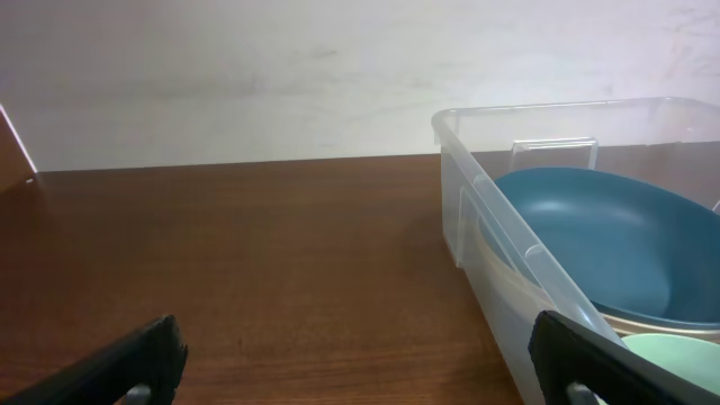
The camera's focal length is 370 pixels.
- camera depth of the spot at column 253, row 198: 20.5 inches.
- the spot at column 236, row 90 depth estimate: 22.6 inches.
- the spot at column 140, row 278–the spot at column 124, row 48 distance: 14.5 inches.
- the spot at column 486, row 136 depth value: 15.1 inches.
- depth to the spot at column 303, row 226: 17.8 inches.
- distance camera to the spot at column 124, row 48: 21.2 inches.
